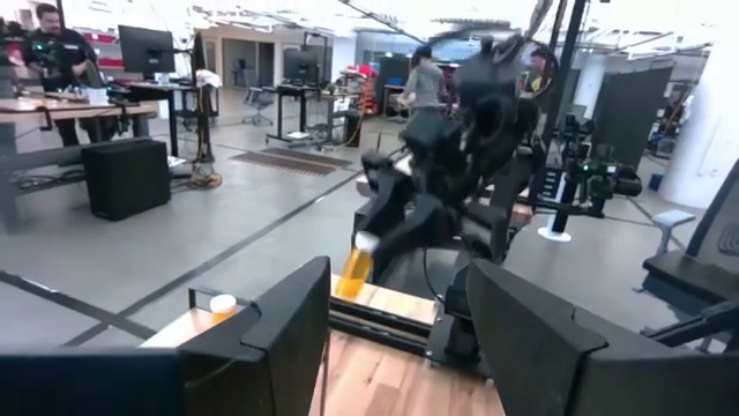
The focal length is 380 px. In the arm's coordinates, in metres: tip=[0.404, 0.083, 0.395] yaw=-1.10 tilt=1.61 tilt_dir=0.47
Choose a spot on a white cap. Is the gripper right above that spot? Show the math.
White cap: at (224, 301)
Where the gripper would land: below the image
Gap right in the image ≈ -0.161 m
Gap up in the image ≈ 0.273 m
Image right, in the arm's axes = (cos(yaw), sin(yaw)) = (cos(-1.10), sin(-1.10)) = (0.454, -0.891)
Image up, in the arm's axes = (-sin(yaw), cos(yaw)) = (0.891, 0.454)
Move = gap right · image right + gap up · image up = -0.161 · (0.454, -0.891) + 0.273 · (0.891, 0.454) = (0.170, 0.267) m
New position = tip + move = (0.404, 0.083) + (0.170, 0.267) = (0.574, 0.350) m
Length of the move = √(0.170² + 0.267²) = 0.317 m
Lined up (within 0.02 m)? 0.317 ≥ 0.02, so no
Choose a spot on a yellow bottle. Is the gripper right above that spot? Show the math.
Yellow bottle: at (358, 267)
Where the gripper would land: below the image
Gap right in the image ≈ -0.014 m
Gap up in the image ≈ 0.207 m
Image right, in the arm's axes = (cos(yaw), sin(yaw)) = (cos(-1.10), sin(-1.10)) = (0.454, -0.891)
Image up, in the arm's axes = (-sin(yaw), cos(yaw)) = (0.891, 0.454)
Move = gap right · image right + gap up · image up = -0.014 · (0.454, -0.891) + 0.207 · (0.891, 0.454) = (0.178, 0.106) m
New position = tip + move = (0.404, 0.083) + (0.178, 0.106) = (0.582, 0.189) m
Length of the move = √(0.178² + 0.106²) = 0.207 m
Lined up (within 0.02 m)? 0.207 ≥ 0.02, so no
